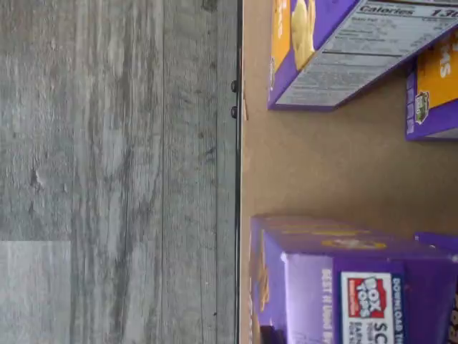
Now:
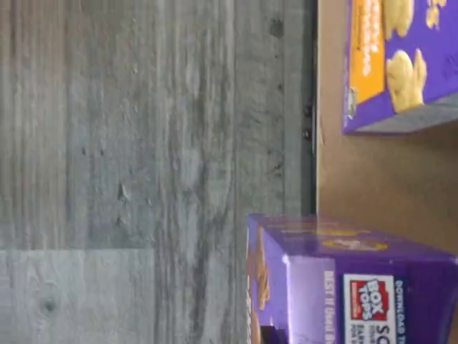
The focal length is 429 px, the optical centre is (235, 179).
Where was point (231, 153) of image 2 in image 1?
[159, 136]
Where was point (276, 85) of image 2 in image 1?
[209, 63]
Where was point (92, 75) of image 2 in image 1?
[6, 50]
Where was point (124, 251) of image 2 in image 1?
[37, 242]
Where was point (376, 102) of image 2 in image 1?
[285, 65]
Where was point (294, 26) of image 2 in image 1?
[228, 0]
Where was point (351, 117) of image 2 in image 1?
[272, 89]
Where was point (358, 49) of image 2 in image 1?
[275, 11]
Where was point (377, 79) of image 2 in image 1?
[286, 38]
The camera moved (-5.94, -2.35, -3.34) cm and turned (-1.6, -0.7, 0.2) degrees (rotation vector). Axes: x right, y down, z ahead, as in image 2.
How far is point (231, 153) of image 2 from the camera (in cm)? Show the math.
In image 1: (159, 136)
Lens distortion: small
Corrected for the turn = (159, 136) rotated by (1.6, 0.7, -0.2) degrees = (164, 124)
Disparity in x = 164 - 231 = -67 px
Pixels from centre = 164 - 235 = -71 px
Depth = (focal length * move right - pixels from centre * move ahead) / disparity = (429 * (-5.94) - (-71) * (-3.34)) / (-67) = (-2548.26 - 237.14) / (-67) = -2785.4 / (-67) = 41.6 cm
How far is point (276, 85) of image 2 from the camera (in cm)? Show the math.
In image 1: (209, 63)
Lens distortion: small
Corrected for the turn = (209, 63) rotated by (1.6, 0.7, -0.2) degrees = (214, 50)
Disparity in x = 214 - 276 = -62 px
Pixels from centre = 214 - 235 = -21 px
Depth = (focal length * move right - pixels from centre * move ahead) / disparity = (429 * (-5.94) - (-21) * (-3.34)) / (-62) = (-2548.26 - 70.14) / (-62) = -2618.4 / (-62) = 42.2 cm
